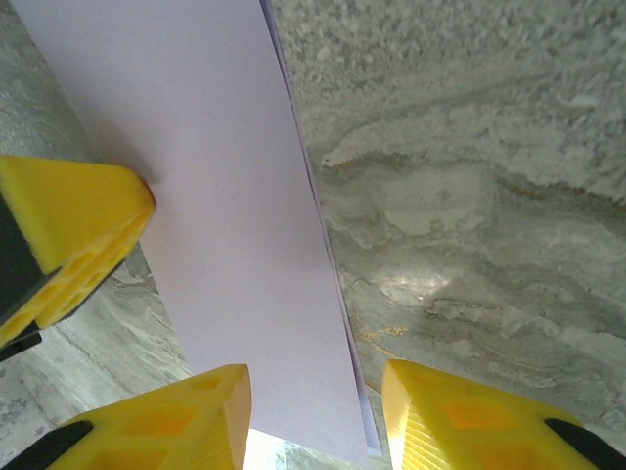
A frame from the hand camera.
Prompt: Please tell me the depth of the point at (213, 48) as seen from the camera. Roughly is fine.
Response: 10 cm

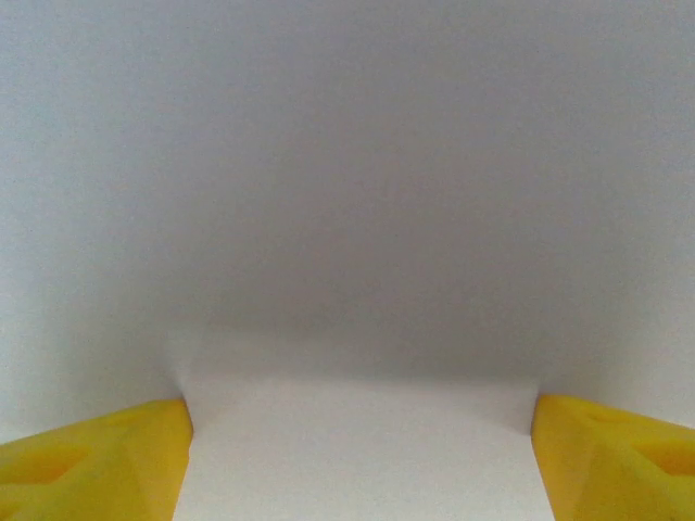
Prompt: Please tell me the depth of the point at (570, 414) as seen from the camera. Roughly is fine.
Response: 8 cm

